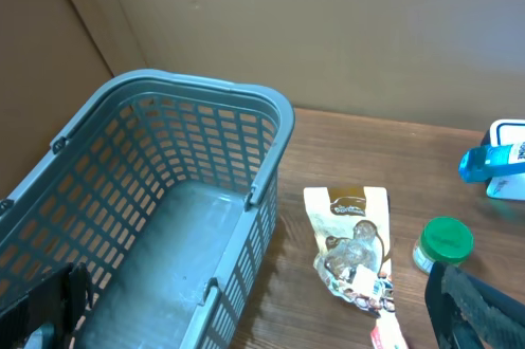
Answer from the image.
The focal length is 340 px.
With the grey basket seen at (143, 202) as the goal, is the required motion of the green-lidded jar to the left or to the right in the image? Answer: Left
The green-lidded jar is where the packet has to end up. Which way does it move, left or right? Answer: Right
